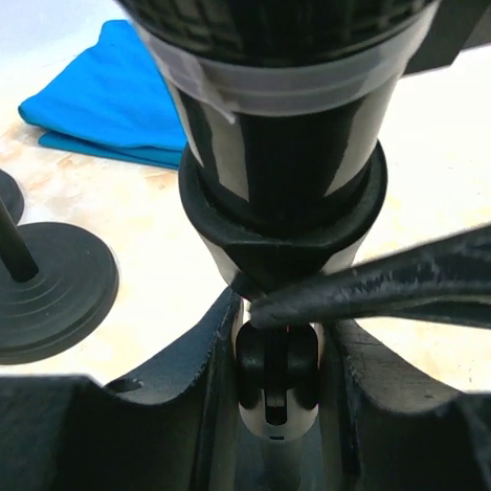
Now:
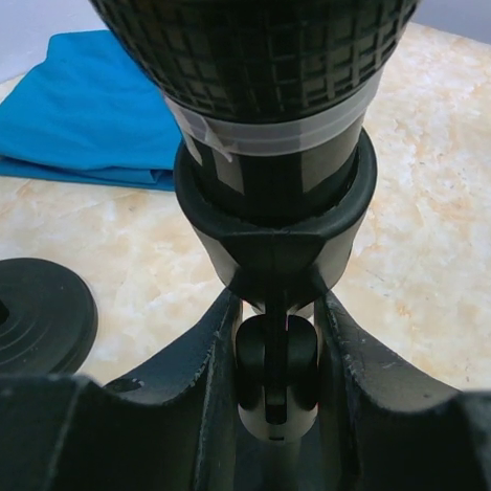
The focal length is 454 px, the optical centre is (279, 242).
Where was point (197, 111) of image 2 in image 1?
[187, 48]
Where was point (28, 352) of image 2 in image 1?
[51, 307]
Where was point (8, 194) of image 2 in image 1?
[50, 164]
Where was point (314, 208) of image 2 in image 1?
moved
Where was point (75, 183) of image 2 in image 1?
[112, 160]
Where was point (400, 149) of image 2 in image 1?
[430, 152]
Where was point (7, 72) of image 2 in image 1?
[62, 54]
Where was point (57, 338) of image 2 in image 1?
[78, 297]
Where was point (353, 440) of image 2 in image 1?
on the gripper
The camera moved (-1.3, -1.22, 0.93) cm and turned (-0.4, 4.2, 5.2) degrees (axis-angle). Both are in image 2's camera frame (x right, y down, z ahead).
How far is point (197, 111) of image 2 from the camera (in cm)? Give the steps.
In image 1: (187, 48)
Lens distortion: small
With the camera's turn undone = (187, 48) rotated by (0.4, -4.2, -5.2) degrees = (134, 51)
Shift in x = 134 − 197 = -63 px
Pixels from centre = 134 − 279 = -145 px
Depth = (focal length × move right − pixels from centre × move ahead) / shift = (454 × (-1.3) − (-145) × 0.93) / (-63) = (-590.2 − (-134.85)) / (-63) = -455.35 / (-63) = 7.2 cm
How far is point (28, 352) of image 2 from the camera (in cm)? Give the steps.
In image 1: (51, 307)
Lens distortion: small
With the camera's turn undone = (51, 307) rotated by (0.4, -4.2, -5.2) degrees = (15, 329)
Shift in y = 329 − 352 = -23 px
Pixels from centre = 329 − 242 = 87 px
Depth = (focal length × move down − pixels from centre × move ahead) / shift = (454 × (-1.22) − 87 × 0.93) / (-23) = (-553.88 − 80.91) / (-23) = -634.79 / (-23) = 27.6 cm
